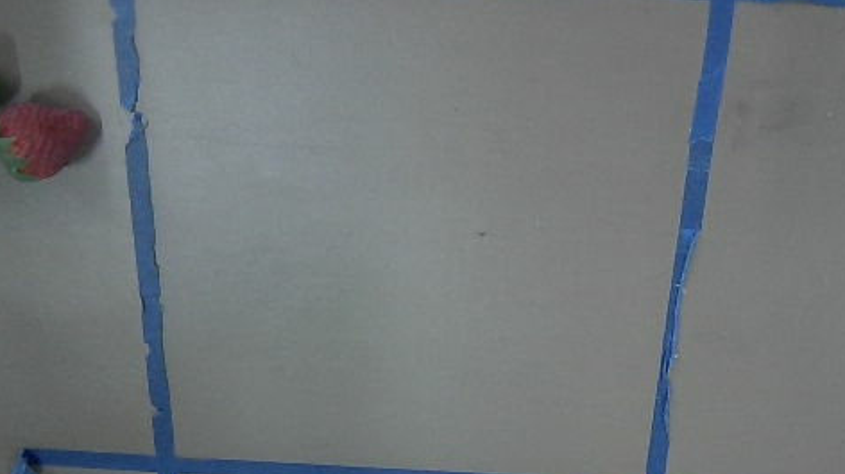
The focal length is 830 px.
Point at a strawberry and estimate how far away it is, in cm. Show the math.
Location: (38, 138)
Edge pixels: (41, 104), (41, 179)
Size in the image = 179 − 104 = 75 px
Actual size ≈ 3.1 cm
Distance from the camera = focal length × actual size / size in the image = 830 × 3.1 / 75 = 34.3 cm
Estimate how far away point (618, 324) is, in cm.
38.7
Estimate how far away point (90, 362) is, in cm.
39.6
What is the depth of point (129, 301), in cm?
38.5
